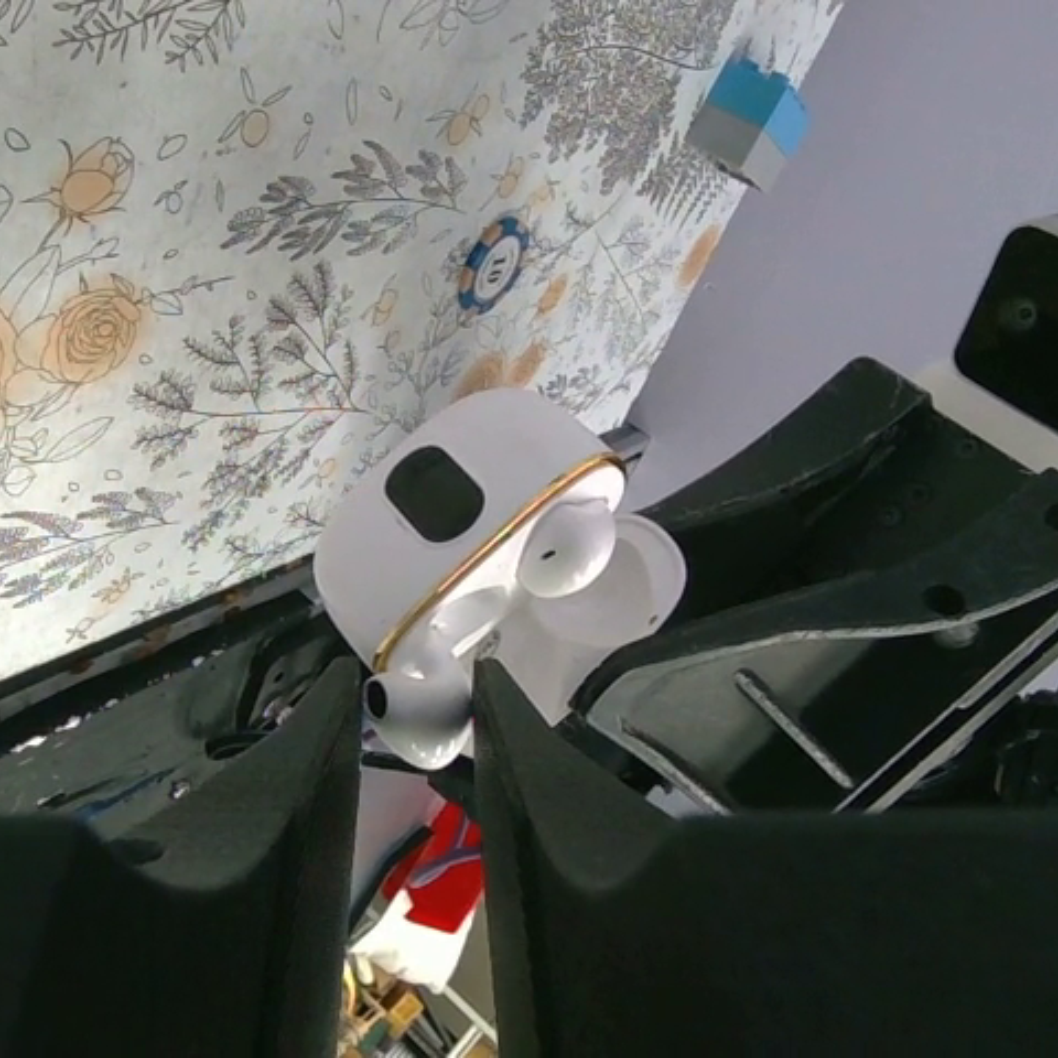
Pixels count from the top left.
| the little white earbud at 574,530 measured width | 1.5 cm |
